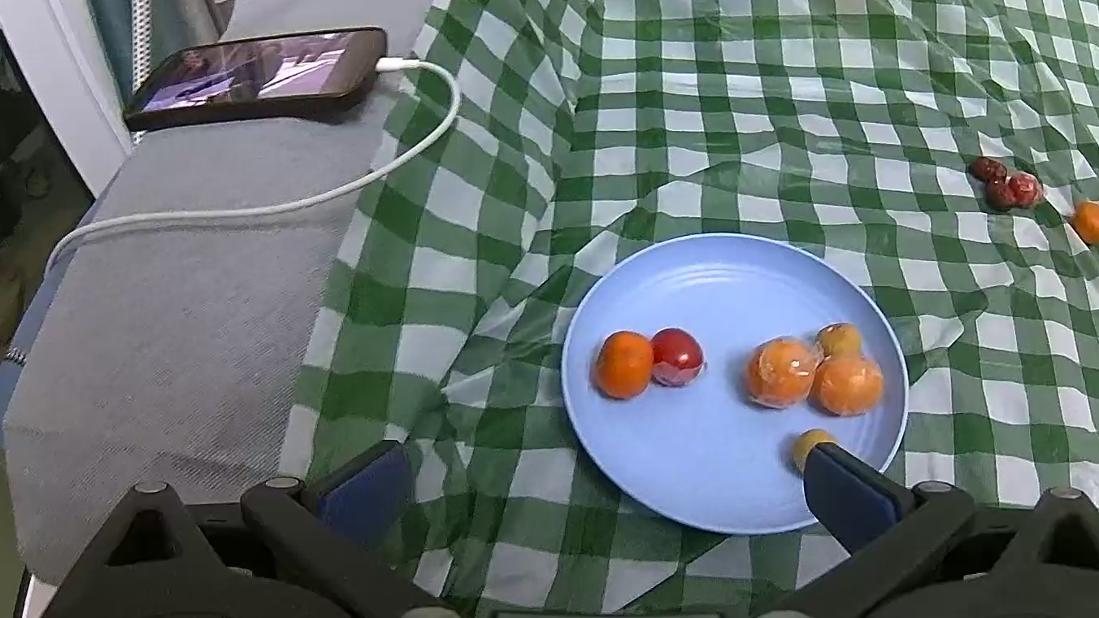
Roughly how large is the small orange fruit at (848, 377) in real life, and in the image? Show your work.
Actual span ~ 3.3 cm
Opposite edges: (848, 355), (848, 415)
Apparent span = 415 - 355 = 60 px
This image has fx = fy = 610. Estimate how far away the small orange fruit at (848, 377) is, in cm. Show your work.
Distance = focal length * actual span / apparent span = 610 * 3.3 / 60 = 33.5 cm
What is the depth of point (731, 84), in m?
0.54
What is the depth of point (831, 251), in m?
0.41
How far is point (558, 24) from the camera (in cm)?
52.2
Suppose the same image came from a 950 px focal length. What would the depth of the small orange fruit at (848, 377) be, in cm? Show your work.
Distance = focal length * actual span / apparent span = 950 * 3.3 / 60 = 52.2 cm
